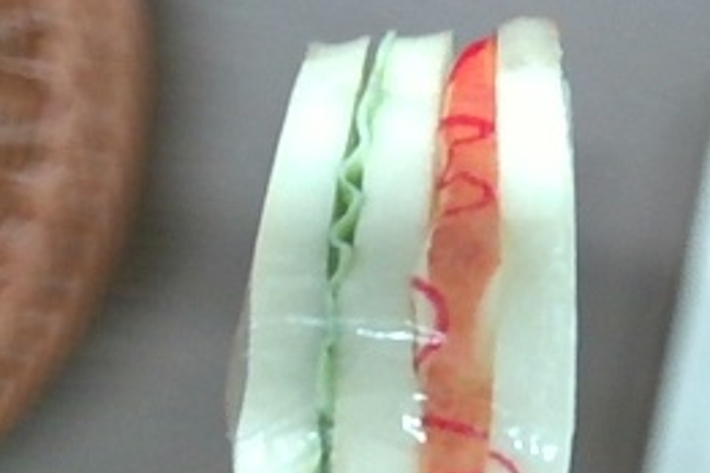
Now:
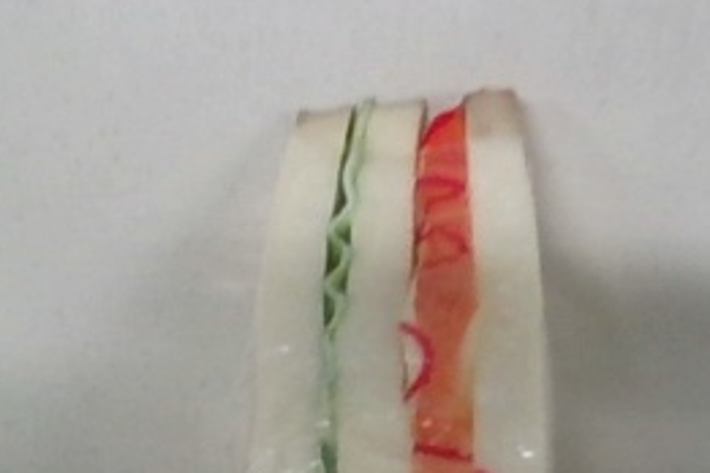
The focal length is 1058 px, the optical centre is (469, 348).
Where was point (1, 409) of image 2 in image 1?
out of view
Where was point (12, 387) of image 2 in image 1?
out of view
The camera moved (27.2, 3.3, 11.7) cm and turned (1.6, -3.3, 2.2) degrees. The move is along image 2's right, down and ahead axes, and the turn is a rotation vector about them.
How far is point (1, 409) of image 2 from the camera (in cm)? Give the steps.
In image 1: out of view, so can't triangulate
Depth ≈ 23.7 cm
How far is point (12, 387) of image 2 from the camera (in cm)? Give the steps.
In image 1: out of view, so can't triangulate
Depth ≈ 23.6 cm
